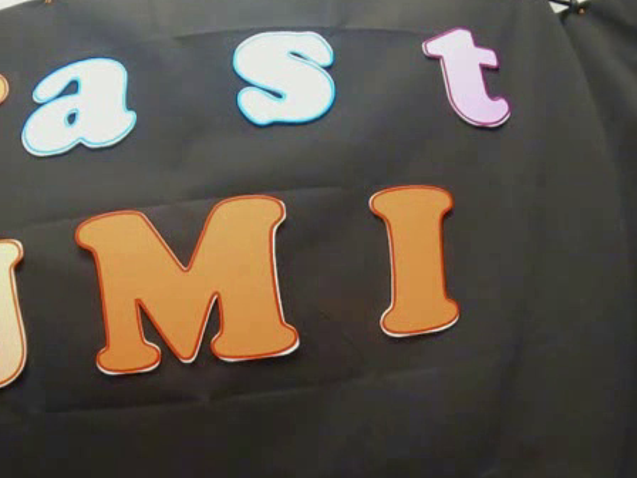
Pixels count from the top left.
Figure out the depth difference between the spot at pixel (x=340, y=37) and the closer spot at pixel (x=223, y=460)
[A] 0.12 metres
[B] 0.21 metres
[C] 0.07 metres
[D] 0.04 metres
B
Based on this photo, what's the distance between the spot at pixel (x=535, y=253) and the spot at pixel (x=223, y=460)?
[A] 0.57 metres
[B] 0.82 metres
B
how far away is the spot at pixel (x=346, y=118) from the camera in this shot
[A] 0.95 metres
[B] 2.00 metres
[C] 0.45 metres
A
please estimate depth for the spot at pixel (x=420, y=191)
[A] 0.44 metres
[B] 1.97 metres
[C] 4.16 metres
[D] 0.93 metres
D
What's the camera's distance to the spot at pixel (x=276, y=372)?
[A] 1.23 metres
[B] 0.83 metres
B
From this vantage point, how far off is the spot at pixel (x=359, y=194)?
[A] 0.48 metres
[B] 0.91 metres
B
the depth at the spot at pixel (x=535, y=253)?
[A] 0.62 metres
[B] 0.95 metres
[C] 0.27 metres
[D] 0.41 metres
B
